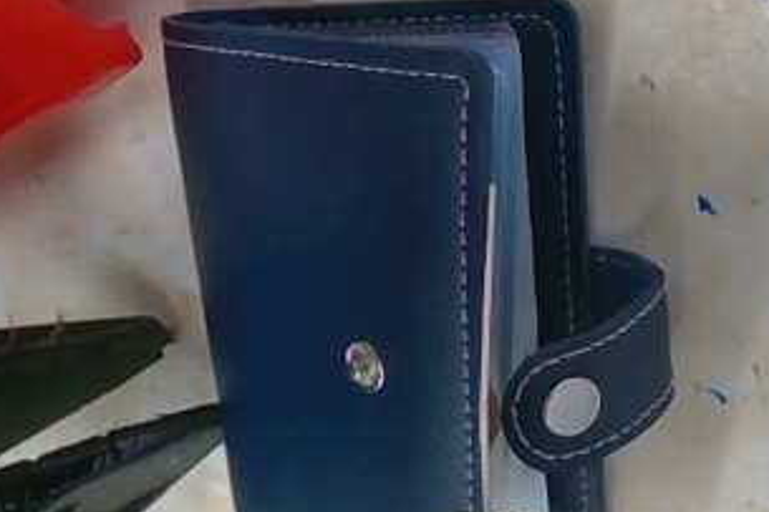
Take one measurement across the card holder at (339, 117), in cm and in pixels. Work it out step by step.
True size ≈ 7.6 cm
Edge pixels: (208, 325), (639, 257)
Apparent size = √((639 − 208)² + (325 − 257)²) = 436 px
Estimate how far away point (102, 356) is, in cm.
22.1
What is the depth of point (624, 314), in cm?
16.1
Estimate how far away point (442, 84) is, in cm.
14.1
